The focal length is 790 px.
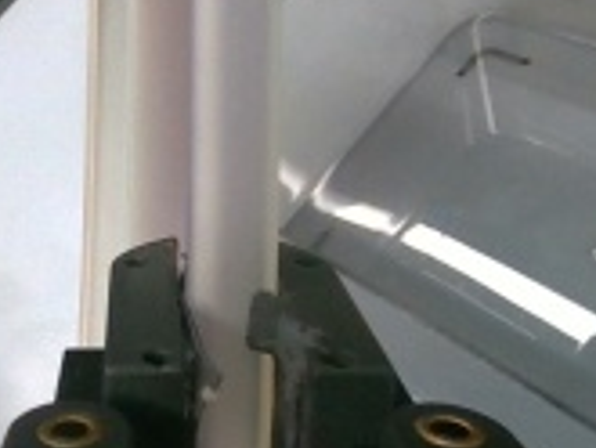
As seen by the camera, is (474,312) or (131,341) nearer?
(131,341)

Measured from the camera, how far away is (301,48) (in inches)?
12.02

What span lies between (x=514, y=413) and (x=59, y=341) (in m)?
0.197

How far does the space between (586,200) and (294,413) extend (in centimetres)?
26.9

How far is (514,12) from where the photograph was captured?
380 mm

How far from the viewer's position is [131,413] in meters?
0.077

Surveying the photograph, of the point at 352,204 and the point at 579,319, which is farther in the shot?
the point at 352,204

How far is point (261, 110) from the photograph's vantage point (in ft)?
0.293

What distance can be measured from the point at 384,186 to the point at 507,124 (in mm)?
55

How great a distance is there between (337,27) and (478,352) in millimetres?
133

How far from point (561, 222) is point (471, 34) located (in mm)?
104

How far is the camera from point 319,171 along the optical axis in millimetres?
365

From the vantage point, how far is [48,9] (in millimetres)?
484

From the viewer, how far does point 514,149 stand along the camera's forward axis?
1.130 feet

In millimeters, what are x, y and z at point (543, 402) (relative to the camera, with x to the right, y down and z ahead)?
(82, 62, 289)

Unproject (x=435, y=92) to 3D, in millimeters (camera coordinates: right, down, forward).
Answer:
(58, -58, 369)

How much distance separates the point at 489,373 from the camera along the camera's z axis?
0.298 meters

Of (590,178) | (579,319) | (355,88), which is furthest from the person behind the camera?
(355,88)

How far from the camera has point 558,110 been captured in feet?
1.145

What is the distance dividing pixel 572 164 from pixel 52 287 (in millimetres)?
234

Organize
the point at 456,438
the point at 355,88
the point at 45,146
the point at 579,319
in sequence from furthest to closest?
1. the point at 45,146
2. the point at 355,88
3. the point at 579,319
4. the point at 456,438

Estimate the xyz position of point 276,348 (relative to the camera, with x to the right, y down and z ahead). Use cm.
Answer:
(-0.3, 1.3, 8.5)

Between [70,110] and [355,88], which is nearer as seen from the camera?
[355,88]
